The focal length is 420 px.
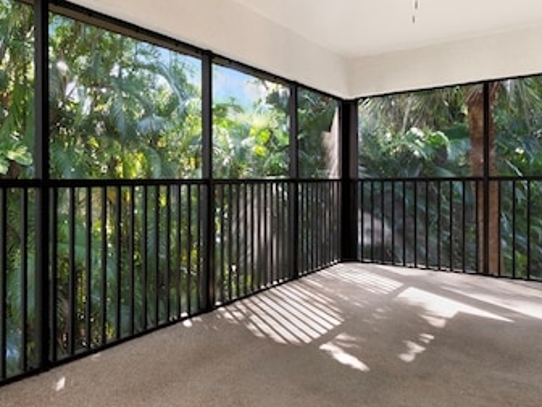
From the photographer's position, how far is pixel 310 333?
9.14ft

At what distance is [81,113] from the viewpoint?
11.1 ft

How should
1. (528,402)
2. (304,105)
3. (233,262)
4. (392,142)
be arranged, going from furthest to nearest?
1. (392,142)
2. (304,105)
3. (233,262)
4. (528,402)

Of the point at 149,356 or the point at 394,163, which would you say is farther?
the point at 394,163

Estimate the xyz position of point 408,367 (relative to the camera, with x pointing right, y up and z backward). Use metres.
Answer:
(0.65, -0.81, -2.37)

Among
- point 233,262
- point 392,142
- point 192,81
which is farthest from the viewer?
point 392,142

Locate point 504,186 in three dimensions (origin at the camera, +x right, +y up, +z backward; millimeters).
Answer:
(3477, 295, -7639)

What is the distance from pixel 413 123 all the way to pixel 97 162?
530 cm

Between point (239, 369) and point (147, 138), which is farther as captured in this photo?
point (147, 138)

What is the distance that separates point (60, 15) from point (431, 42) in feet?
12.7

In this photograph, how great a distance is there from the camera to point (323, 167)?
594cm

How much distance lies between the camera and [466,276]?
476cm

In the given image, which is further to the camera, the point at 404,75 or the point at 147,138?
the point at 404,75

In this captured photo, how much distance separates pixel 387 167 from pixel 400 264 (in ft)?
8.12

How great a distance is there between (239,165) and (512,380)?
359cm

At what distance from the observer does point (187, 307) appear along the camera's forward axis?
300cm

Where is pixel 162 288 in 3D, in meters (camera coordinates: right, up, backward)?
(-0.88, -0.67, -3.29)

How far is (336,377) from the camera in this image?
218 cm

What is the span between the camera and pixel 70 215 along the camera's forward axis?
7.10ft

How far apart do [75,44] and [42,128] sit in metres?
1.74

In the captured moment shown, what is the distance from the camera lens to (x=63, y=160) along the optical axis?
10.1 feet

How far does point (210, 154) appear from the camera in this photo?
10.2 feet

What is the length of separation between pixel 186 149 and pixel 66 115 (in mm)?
1329
